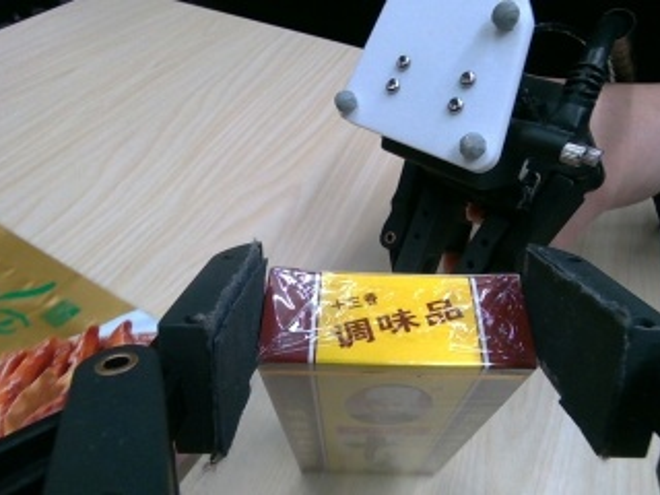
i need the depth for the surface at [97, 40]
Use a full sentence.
Looking through the camera, the surface at [97, 40] is about 44.1 cm away.
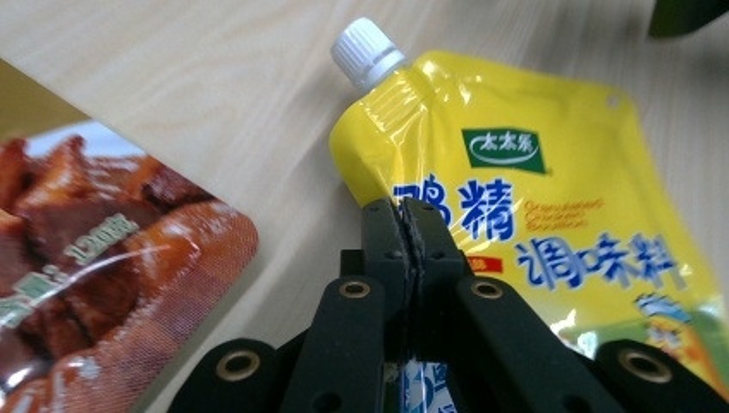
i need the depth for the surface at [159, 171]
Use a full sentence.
Looking through the camera, the surface at [159, 171] is about 11.6 cm away.
